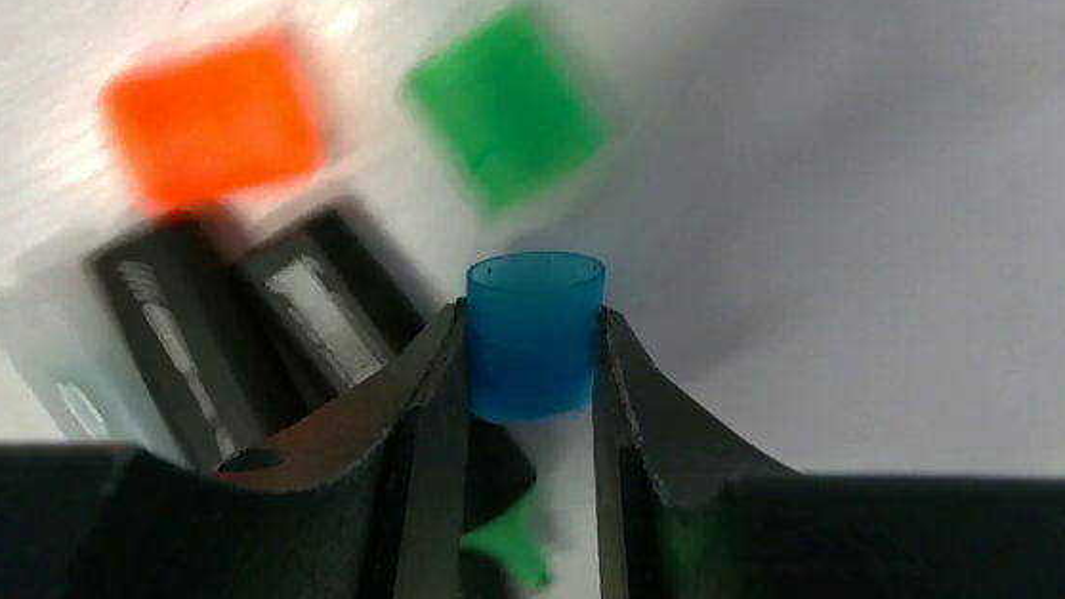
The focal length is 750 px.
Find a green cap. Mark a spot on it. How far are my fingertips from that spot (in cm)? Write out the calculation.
Where the fingertips would meet: pixel (536, 326), depth ≈ 14.9 cm
Green cap: pixel (499, 98), depth ≈ 14.2 cm
Ahead = object depth - fingertip depth = 14.2 - 14.9 = -0.7 cm
Right of the fingertips ≈ -0.7 cm
Down from the fingertips ≈ -4.4 cm
Straight-line distance = sqrt(ahead^2 + right^2 + down^2) = sqrt((-0.7)^2 + (-0.7)^2 + (-4.4)^2) = 4.5 cm
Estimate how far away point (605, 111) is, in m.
0.147
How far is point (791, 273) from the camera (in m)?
0.160
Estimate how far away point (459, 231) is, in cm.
15.4
